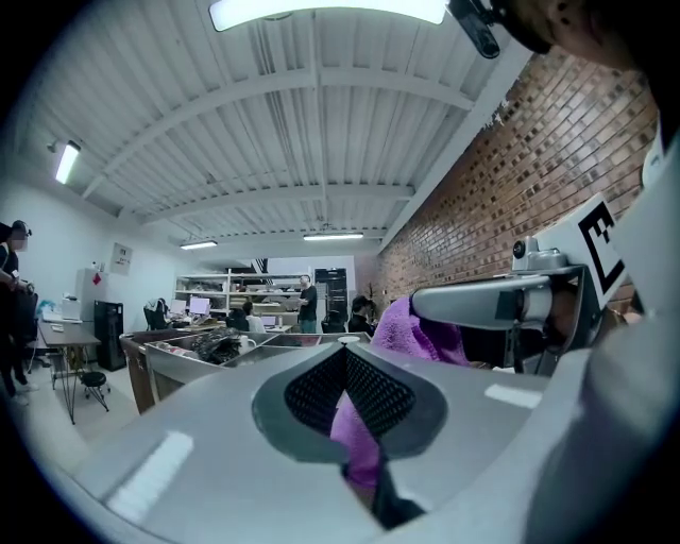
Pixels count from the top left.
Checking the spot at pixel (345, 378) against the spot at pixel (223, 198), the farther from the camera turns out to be the spot at pixel (223, 198).
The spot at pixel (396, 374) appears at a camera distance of 2.4 inches.
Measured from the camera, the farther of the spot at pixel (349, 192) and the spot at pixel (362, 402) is the spot at pixel (349, 192).
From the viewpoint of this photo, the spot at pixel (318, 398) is 2.8 inches away.
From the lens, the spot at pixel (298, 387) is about 2.4 inches away.
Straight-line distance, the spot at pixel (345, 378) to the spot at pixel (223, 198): 137.3 inches.
